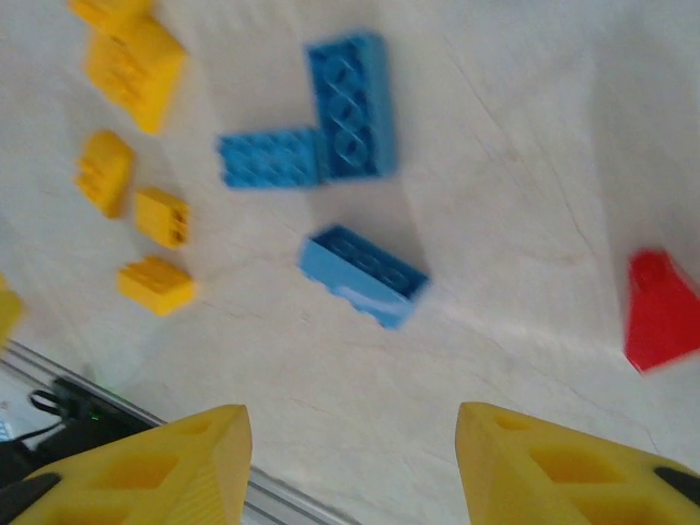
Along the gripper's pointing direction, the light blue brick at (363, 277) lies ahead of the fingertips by one hundred nineteen millimetres.
